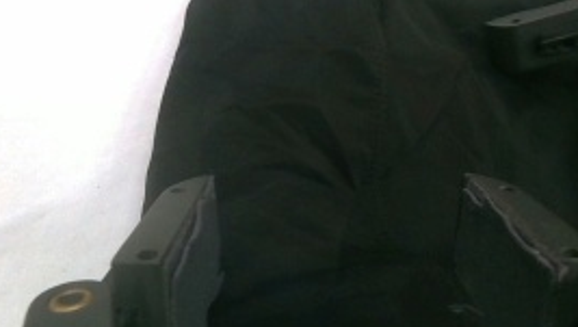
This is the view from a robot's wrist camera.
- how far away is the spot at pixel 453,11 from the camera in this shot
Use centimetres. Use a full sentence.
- The spot at pixel 453,11 has a depth from the camera of 23.0 cm.
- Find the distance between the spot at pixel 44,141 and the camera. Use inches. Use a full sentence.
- Relative to the camera, the spot at pixel 44,141 sits at a depth of 5.8 in.
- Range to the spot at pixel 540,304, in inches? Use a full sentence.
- The camera sees the spot at pixel 540,304 at a depth of 2.7 in.
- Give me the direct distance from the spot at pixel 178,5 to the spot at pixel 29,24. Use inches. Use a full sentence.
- The vector from the spot at pixel 178,5 to the spot at pixel 29,24 has a length of 2.2 in.
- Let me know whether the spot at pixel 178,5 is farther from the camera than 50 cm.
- no
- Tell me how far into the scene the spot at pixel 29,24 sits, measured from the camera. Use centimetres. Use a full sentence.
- The spot at pixel 29,24 has a depth from the camera of 16.7 cm.
